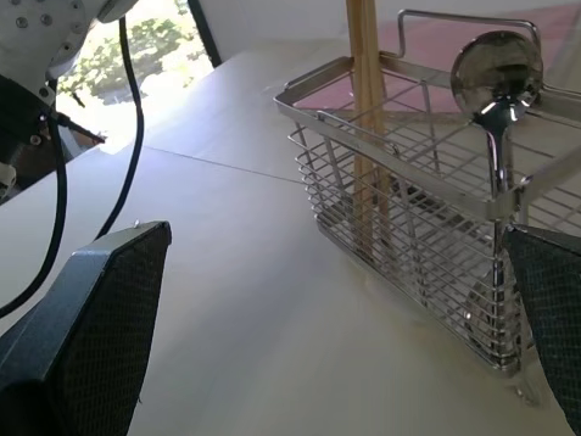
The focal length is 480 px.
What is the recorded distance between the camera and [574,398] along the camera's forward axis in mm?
81

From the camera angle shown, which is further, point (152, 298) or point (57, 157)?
point (57, 157)

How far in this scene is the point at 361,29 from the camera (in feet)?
1.18

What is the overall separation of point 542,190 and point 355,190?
0.17 metres

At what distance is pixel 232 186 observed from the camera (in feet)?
1.80

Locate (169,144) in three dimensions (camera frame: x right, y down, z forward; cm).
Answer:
(-17.9, -10.9, 70.3)

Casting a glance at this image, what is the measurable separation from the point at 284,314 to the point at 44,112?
220mm

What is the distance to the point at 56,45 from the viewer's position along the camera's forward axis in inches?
9.80

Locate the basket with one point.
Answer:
(453, 217)

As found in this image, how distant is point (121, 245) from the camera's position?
78 millimetres

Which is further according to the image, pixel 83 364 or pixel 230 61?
pixel 230 61

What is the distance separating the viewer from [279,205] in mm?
492

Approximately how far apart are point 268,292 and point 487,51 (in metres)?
0.24

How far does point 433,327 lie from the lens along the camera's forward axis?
12.80 inches

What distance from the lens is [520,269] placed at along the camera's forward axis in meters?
0.10

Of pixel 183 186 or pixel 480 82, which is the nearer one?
pixel 480 82

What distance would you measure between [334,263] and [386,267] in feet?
0.15

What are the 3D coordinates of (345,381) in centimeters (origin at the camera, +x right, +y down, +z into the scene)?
(3.4, 10.4, 31.1)
